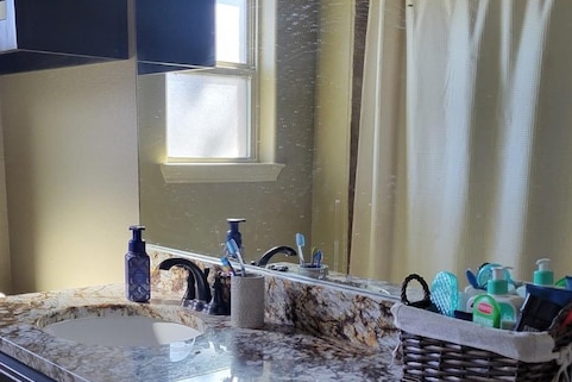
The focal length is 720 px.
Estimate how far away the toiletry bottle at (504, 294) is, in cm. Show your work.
Edge pixels: (492, 266), (515, 328)
True size across the view ≈ 10.3 cm
Size in pixels = √((515 - 492)² + (328 - 266)²) = 66 px
Distance = focal length · true size / size in pixels = 720 · 10.3 / 66 = 112.4 cm
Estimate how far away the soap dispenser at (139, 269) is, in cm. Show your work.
Edge pixels: (136, 225), (138, 303)
True size across the view ≈ 19.7 cm
Size in pixels = √((138 - 136)² + (303 - 225)²) = 78 px
Distance = focal length · true size / size in pixels = 720 · 19.7 / 78 = 181.8 cm
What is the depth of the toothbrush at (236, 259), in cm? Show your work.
Edge pixels: (230, 239), (242, 275)
True size across the view ≈ 8.8 cm
Size in pixels = √((242 - 230)² + (275 - 239)²) = 38 px
Distance = focal length · true size / size in pixels = 720 · 8.8 / 38 = 166.7 cm
